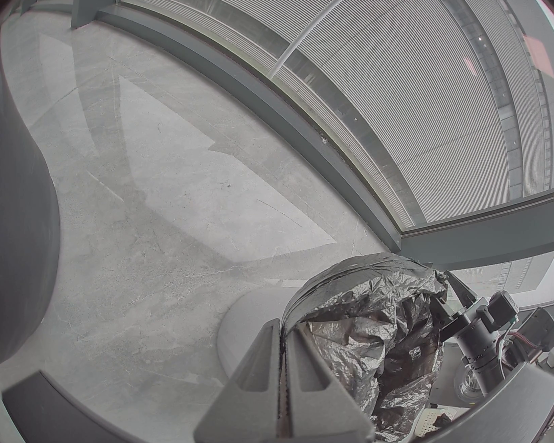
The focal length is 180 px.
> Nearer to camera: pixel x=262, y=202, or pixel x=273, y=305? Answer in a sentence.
In this photo, of pixel x=262, y=202 and pixel x=273, y=305, the one closer to the camera is pixel x=273, y=305.
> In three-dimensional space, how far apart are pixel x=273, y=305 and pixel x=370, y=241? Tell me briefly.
Going straight from pixel x=273, y=305 to pixel x=370, y=241 covers 16.3 inches.
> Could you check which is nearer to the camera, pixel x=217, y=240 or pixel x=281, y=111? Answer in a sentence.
Out of pixel x=217, y=240 and pixel x=281, y=111, closest to the camera is pixel x=217, y=240.
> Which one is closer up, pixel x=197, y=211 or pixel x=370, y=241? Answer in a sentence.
Of pixel x=197, y=211 and pixel x=370, y=241, the lower depth value goes to pixel x=197, y=211.
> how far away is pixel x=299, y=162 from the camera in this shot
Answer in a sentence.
Seen from the camera, pixel x=299, y=162 lies at a depth of 17.0 inches.
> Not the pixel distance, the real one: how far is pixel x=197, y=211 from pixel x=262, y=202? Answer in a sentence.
In the real scene, pixel x=197, y=211 and pixel x=262, y=202 are separated by 5.0 inches, point to point.
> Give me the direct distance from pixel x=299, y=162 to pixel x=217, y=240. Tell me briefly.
The distance separating pixel x=299, y=162 and pixel x=217, y=240 is roughly 11.2 inches.
